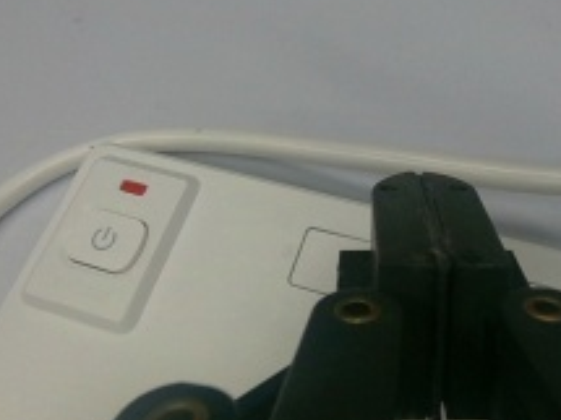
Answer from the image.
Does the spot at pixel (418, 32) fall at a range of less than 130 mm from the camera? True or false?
False
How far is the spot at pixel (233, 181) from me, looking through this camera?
The camera is 138 mm from the spot at pixel (233, 181).
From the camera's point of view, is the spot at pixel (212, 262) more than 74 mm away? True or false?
True
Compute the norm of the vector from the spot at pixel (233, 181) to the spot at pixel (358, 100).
Roughly 55 mm.
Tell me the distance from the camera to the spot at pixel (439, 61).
Close to 171 mm.
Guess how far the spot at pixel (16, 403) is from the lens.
That's 128 mm.
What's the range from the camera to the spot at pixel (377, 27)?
I'd say 182 mm.
